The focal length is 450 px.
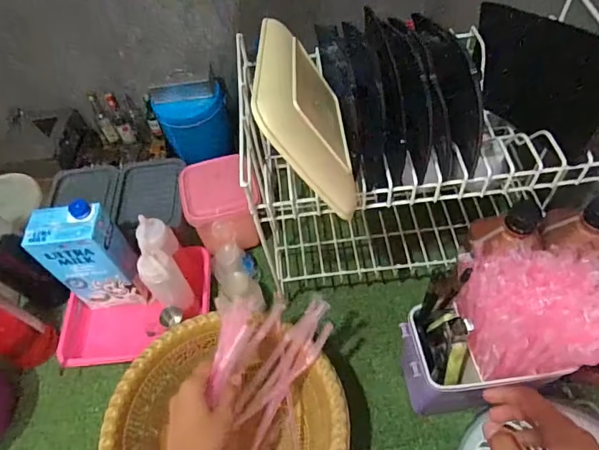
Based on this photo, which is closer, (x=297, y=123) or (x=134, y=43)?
(x=297, y=123)

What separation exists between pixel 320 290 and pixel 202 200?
0.23 m

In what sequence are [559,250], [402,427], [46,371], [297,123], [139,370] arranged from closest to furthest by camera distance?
[297,123], [559,250], [139,370], [402,427], [46,371]

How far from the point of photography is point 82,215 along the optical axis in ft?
1.97

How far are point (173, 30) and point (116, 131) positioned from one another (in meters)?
0.54

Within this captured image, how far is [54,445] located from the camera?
63.1cm

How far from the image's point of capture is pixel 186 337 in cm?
57.2

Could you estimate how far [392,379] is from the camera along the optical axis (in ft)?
2.09

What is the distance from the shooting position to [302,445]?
1.955ft

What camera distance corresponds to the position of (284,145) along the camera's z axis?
360 millimetres

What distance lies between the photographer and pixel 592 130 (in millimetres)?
446

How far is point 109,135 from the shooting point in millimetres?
2046

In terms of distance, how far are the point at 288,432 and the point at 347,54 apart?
0.50 m

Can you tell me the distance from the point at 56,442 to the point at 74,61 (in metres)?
1.76

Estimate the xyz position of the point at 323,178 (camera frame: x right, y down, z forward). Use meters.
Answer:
(0.021, -0.041, 0.390)

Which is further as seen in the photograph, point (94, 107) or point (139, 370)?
point (94, 107)

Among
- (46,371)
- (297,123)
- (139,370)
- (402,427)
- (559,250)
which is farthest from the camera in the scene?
(46,371)

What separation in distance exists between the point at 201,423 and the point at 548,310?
349mm

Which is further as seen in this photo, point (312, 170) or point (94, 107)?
point (94, 107)

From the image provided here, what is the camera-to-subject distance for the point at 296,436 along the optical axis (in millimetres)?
594

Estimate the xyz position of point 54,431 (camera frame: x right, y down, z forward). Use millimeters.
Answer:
(-348, 293, 641)

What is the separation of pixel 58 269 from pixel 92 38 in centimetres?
158.1

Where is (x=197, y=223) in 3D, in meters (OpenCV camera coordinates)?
(-0.154, -0.002, 0.682)
